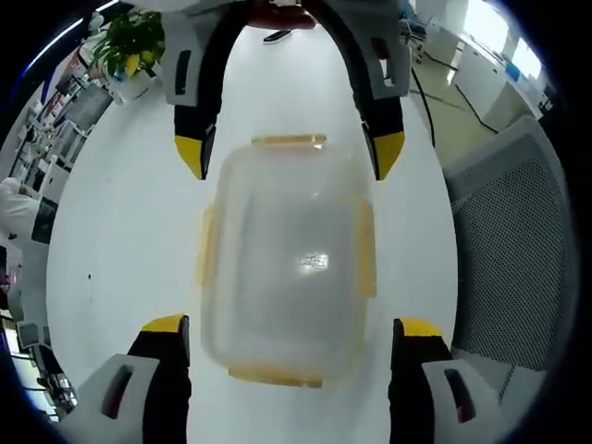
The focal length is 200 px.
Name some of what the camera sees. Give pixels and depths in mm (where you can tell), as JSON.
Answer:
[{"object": "yellow latches", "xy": [366, 248], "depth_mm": 187}, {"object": "clear container", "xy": [281, 260]}, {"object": "white bench", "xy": [120, 240]}]

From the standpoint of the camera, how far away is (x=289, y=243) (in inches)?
7.73

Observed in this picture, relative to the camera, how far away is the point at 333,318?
171mm

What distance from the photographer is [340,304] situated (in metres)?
0.17

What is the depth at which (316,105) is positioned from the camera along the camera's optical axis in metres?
0.25

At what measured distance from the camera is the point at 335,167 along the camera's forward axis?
21.6 cm

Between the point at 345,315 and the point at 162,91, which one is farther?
the point at 162,91

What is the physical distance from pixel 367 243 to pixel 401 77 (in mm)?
155

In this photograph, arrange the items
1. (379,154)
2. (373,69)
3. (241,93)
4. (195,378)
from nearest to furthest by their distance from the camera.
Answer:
(373,69) → (379,154) → (195,378) → (241,93)

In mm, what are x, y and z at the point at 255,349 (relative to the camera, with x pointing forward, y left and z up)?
(168, 37, -120)

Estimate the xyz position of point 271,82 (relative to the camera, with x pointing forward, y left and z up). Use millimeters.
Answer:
(285, 39, 268)

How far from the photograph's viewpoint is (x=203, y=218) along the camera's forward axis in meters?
0.22

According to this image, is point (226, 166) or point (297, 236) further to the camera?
point (226, 166)

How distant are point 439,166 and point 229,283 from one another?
0.30m

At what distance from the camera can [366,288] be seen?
0.18 metres

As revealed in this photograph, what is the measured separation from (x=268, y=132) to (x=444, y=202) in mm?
249

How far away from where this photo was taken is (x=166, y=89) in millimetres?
68

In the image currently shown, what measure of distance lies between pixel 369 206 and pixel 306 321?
134 millimetres
